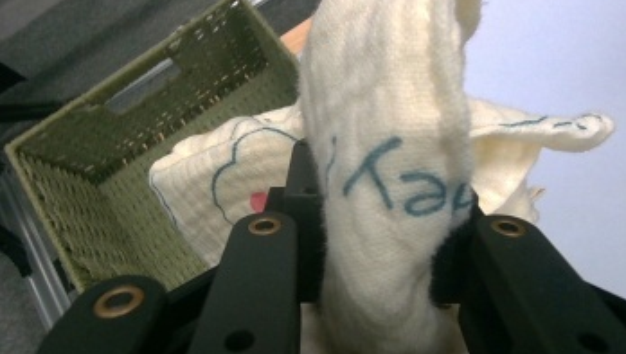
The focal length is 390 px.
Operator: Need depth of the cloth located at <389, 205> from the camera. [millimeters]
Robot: Depth: 73 mm.
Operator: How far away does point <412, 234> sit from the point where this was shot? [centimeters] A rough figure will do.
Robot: The camera is 7 cm from point <412, 234>.
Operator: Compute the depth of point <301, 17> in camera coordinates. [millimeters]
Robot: The camera is 1229 mm from point <301, 17>.
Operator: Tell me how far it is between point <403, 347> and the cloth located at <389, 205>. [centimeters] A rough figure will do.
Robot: About 3 cm.
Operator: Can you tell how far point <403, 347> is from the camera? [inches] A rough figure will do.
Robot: Its depth is about 3 in.
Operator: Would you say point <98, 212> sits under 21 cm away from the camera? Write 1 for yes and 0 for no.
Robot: 0
